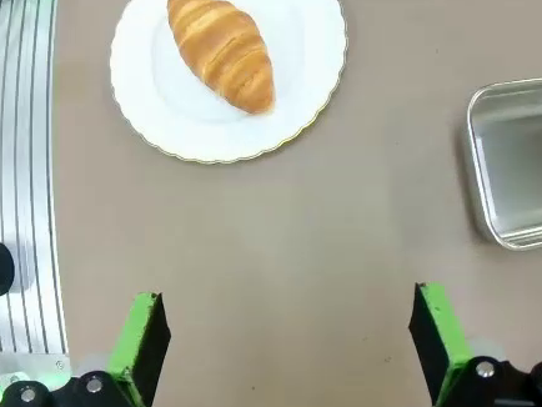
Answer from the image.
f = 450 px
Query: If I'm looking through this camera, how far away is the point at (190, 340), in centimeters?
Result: 37.8 cm
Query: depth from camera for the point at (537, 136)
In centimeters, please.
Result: 35.3 cm
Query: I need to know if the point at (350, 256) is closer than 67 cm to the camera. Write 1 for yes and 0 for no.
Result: 1
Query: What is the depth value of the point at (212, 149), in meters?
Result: 0.377 m
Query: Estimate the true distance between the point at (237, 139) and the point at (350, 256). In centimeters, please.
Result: 13.6 cm
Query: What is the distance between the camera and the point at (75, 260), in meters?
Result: 0.400 m
